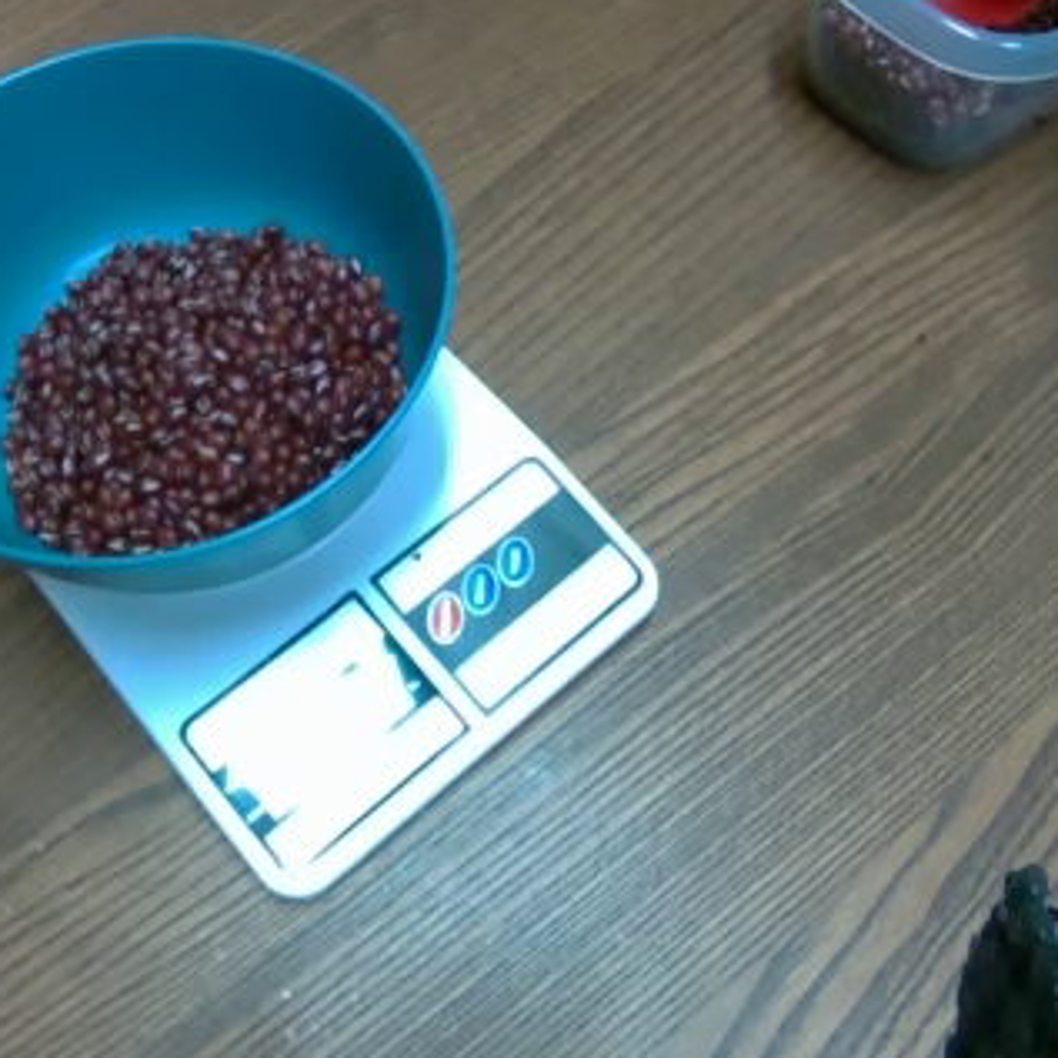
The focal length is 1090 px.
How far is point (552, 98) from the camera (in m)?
0.44
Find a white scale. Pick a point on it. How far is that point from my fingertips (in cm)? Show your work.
Where the fingertips would meet: at (453, 946), depth ≈ 9.5 cm
White scale: at (332, 679), depth ≈ 32.7 cm
Ahead = object depth - fingertip depth = 32.7 - 9.5 = 23.2 cm
Right of the fingertips ≈ -3.9 cm
Down from the fingertips ≈ 0.1 cm
Straight-line distance = √(ahead² + right² + down²) = √(23.2² + (-3.9)² + 0.1²) = 23.5 cm
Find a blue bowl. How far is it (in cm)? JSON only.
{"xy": [161, 138], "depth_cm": 33.9}
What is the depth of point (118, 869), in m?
0.33
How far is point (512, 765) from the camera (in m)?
0.34
